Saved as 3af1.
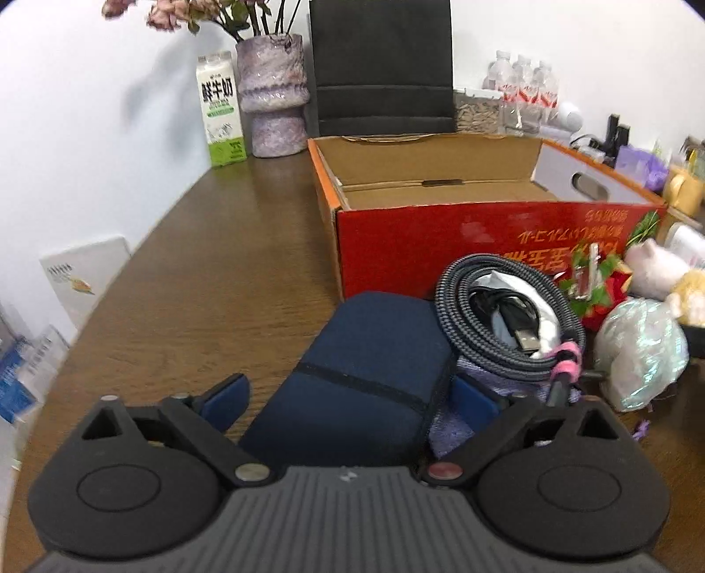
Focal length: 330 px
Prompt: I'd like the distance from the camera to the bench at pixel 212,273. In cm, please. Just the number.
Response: 26.7

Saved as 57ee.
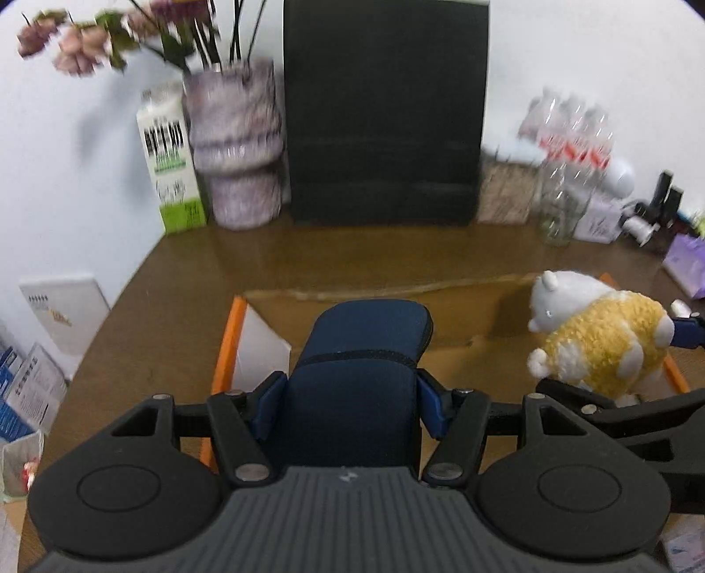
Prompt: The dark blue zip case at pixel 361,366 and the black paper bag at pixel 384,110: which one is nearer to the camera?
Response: dark blue zip case

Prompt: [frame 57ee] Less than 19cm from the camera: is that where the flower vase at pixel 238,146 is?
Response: No

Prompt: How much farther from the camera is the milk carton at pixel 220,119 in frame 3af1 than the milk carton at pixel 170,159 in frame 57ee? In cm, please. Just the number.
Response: 13.2

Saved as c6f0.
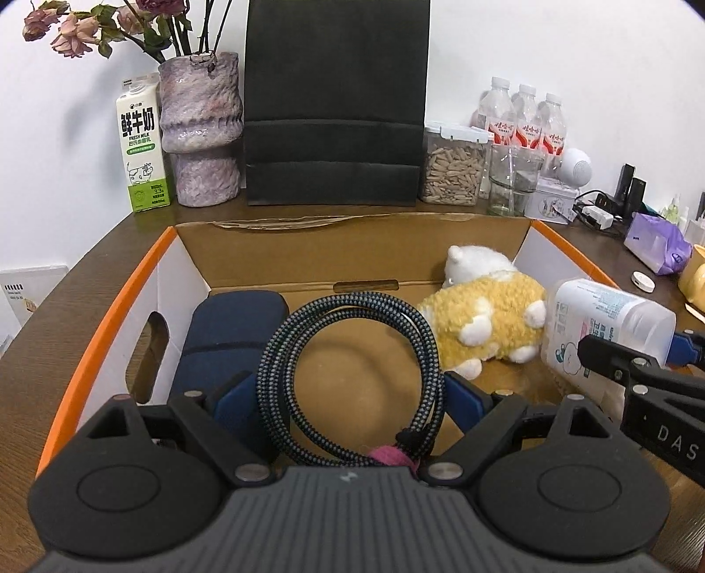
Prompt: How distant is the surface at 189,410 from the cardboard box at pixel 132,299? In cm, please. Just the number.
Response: 12.2

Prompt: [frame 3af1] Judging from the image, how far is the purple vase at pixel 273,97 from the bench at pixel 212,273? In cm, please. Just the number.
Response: 40.8

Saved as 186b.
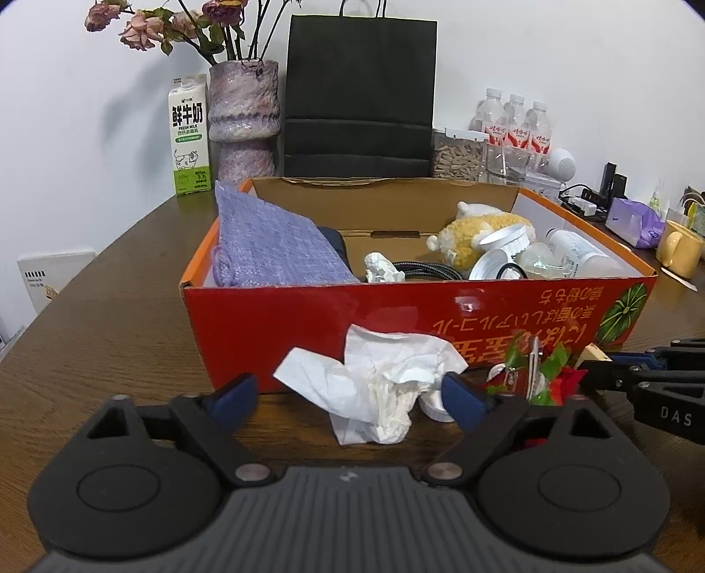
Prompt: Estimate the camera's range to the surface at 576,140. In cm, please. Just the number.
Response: 61.7

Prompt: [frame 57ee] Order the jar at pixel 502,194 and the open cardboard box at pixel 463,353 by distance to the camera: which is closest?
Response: open cardboard box

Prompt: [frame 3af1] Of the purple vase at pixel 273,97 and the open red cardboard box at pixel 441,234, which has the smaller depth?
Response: open red cardboard box

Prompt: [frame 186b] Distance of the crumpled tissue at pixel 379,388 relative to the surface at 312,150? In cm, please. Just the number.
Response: 49.6

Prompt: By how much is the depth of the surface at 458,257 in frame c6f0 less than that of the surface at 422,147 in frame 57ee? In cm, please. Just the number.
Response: 13.7

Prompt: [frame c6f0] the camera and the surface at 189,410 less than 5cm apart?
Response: No

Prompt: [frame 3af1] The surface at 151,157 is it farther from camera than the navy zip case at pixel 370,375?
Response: Yes

